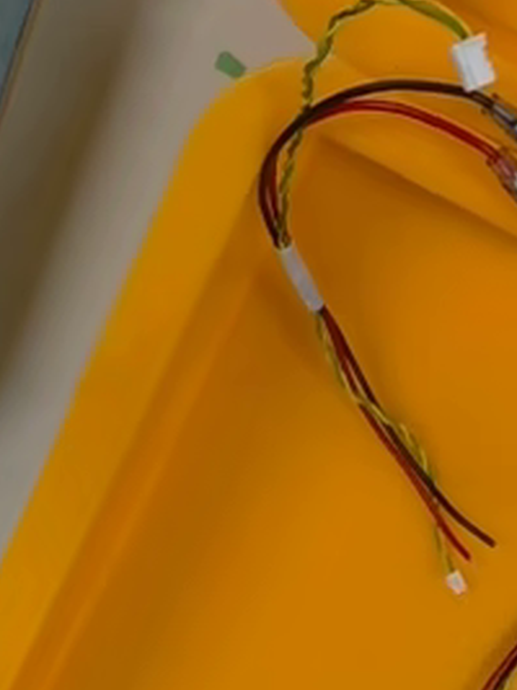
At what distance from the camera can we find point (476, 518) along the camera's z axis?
294 millimetres

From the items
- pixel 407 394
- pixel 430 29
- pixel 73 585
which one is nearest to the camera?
pixel 430 29

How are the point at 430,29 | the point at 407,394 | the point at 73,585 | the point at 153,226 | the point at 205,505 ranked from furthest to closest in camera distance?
the point at 205,505, the point at 407,394, the point at 73,585, the point at 153,226, the point at 430,29

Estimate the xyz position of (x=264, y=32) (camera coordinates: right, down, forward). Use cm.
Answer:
(0.2, -8.3, 26.5)

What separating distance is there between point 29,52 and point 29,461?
0.401ft

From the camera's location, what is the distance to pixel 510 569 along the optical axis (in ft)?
0.975

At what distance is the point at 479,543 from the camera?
11.68 inches

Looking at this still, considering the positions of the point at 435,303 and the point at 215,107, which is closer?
the point at 215,107

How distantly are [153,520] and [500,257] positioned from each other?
0.429 ft

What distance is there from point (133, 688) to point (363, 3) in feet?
0.770

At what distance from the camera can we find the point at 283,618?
318mm

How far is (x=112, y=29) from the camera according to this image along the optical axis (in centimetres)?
27.4

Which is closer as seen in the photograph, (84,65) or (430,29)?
(430,29)

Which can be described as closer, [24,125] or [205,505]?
[24,125]

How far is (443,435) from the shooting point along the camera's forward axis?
0.946 feet

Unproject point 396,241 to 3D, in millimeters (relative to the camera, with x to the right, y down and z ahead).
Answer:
(38, -28, 274)

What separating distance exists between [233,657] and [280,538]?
1.75 inches

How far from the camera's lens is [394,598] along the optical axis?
12.13 inches

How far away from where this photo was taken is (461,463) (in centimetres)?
29.0

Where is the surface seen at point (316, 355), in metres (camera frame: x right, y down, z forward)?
(0.017, 0.003, 0.289)

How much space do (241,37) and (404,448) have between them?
122 mm

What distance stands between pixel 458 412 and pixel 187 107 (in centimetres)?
11.3

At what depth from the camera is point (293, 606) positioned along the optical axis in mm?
316
